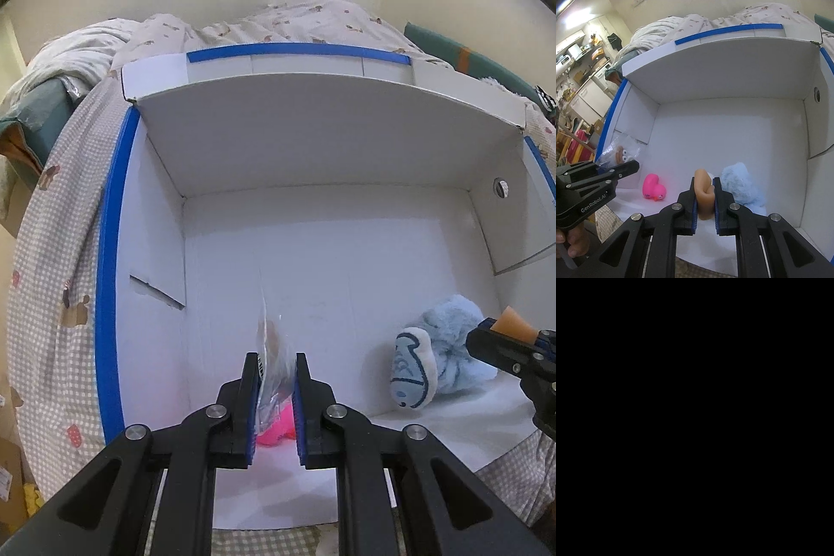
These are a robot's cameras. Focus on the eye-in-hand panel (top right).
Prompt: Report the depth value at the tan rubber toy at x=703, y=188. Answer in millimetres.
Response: 93 millimetres

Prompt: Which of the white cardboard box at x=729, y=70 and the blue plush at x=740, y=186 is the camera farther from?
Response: the white cardboard box

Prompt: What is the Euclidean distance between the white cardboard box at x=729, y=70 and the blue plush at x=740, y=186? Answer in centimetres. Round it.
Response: 16 centimetres

